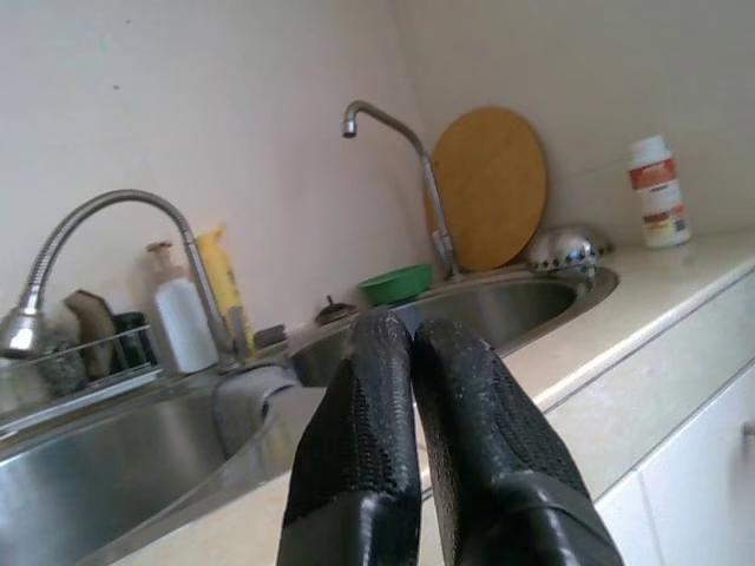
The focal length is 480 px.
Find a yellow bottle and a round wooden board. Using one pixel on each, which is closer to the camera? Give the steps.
Yellow bottle: pixel (216, 260), depth ≈ 73.2 cm
Round wooden board: pixel (488, 159), depth ≈ 85.6 cm
Compare the depths: 73.2 < 85.6
Closer to the camera: yellow bottle
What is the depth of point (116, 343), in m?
0.63
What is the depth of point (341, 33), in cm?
92.3
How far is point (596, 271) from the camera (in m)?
0.60
